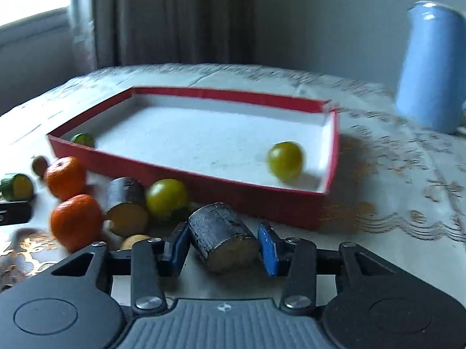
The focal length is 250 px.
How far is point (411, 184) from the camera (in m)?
0.216
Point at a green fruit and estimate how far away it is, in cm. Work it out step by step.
Location: (285, 156)
Edge pixels: (285, 142), (285, 182)
Size in pixels = 182 − 142 = 40 px
Physical size ≈ 3.5 cm
Distance from the camera = focal length × physical size / size in pixels = 250 × 3.5 / 40 = 21.9 cm
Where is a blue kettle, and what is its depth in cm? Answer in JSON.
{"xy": [433, 97], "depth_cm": 31.4}
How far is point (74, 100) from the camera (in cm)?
48.5
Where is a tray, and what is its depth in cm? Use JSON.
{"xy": [209, 139], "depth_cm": 29.7}
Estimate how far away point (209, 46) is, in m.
1.177
